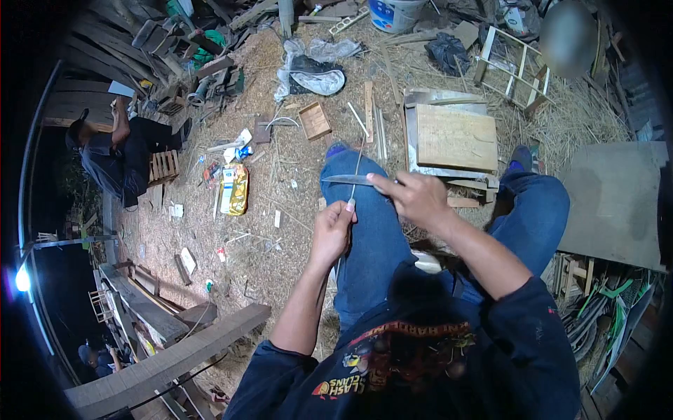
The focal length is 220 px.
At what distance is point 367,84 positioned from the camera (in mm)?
859

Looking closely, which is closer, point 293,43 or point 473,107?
point 473,107

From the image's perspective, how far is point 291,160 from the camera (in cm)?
97.1

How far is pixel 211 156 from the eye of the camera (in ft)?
3.71

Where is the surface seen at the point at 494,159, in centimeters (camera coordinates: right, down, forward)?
(50.0, -18.8, 57.6)

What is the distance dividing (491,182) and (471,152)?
11.5 centimetres

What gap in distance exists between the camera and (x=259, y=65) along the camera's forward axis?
0.92 m

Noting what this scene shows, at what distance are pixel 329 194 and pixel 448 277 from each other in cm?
35.0

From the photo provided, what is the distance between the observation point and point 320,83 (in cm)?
87.5

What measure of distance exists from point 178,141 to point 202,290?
1.10 metres

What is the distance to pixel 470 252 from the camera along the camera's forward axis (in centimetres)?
32.5

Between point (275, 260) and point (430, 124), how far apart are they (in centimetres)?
89.0

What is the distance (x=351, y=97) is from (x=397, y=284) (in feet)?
2.75

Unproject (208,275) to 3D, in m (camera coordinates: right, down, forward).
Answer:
(-0.888, 0.384, 1.165)

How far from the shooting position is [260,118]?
997 mm

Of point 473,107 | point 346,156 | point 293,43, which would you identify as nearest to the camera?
point 346,156

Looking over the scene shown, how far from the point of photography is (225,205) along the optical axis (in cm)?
108.1

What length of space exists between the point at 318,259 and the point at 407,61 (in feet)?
3.23

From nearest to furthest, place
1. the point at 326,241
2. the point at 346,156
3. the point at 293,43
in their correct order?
the point at 326,241
the point at 346,156
the point at 293,43

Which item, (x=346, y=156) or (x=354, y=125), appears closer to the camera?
(x=346, y=156)

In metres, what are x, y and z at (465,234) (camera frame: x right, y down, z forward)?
(0.209, 0.032, 0.333)

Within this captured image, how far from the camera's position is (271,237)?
101.8 centimetres
